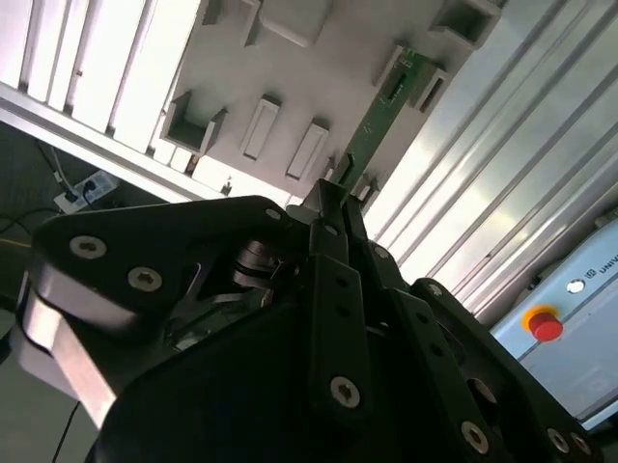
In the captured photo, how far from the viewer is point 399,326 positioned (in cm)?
9.0

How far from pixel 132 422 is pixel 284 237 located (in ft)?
0.221

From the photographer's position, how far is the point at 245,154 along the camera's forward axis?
34.2 centimetres

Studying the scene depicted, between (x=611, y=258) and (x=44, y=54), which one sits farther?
(x=611, y=258)

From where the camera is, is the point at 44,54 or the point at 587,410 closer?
the point at 44,54

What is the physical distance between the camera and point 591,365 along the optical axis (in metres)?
0.444

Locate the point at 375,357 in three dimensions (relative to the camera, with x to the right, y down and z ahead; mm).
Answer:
(15, 29, 86)

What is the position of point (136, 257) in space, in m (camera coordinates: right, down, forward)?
(-0.034, 0.005, 0.075)

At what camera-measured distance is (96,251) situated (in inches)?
2.83

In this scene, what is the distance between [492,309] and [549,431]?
1.324 feet

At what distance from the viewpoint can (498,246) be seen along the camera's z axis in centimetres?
40.4

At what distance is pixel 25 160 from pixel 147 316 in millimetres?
1483

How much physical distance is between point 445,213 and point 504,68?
0.140 metres

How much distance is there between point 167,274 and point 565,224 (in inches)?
16.86

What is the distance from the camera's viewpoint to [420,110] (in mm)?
312

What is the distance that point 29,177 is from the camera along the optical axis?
4.111ft

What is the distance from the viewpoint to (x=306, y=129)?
34.0 cm

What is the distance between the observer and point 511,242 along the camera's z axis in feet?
1.316

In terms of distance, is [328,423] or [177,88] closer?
[328,423]

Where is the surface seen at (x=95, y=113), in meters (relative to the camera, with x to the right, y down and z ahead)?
(-0.194, -0.106, 0.346)

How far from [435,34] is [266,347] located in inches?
12.07

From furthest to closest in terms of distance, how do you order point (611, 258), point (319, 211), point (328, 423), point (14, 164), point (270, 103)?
point (14, 164) > point (611, 258) > point (270, 103) > point (319, 211) > point (328, 423)

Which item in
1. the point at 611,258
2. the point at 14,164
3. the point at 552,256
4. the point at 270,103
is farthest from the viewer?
the point at 14,164
